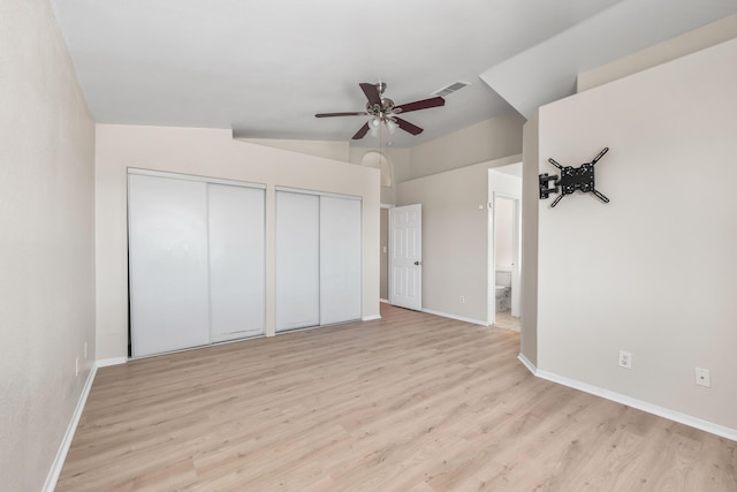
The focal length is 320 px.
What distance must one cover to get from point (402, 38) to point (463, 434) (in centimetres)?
299

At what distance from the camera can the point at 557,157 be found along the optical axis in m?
2.99

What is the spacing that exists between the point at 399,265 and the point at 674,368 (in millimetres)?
4395

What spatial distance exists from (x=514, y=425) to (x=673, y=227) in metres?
1.84

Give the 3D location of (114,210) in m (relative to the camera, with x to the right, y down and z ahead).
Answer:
(-2.67, -0.38, 3.41)

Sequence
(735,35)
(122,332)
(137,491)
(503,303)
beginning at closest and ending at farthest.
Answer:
(137,491)
(735,35)
(122,332)
(503,303)

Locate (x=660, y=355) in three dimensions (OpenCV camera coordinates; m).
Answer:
(2.18, 0.82, 2.42)

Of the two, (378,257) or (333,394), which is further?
(378,257)

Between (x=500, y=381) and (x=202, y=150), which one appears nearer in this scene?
(x=500, y=381)

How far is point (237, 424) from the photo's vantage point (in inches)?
89.3

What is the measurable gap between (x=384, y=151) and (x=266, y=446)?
5613 mm

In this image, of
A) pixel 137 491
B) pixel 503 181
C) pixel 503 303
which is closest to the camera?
pixel 137 491

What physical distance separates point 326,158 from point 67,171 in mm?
3458

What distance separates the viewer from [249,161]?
4188 millimetres

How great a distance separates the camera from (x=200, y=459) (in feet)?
6.22

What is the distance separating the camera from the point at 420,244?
5.98 m

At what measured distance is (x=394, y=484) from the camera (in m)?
1.70

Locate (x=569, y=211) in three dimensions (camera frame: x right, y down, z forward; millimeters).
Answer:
(1810, -311, 2914)

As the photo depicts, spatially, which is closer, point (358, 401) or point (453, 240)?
point (358, 401)

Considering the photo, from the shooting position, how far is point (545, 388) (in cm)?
282

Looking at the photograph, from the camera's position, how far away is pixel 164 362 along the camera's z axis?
347cm

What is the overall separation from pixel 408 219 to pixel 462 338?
2588 mm

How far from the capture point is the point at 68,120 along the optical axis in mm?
2193
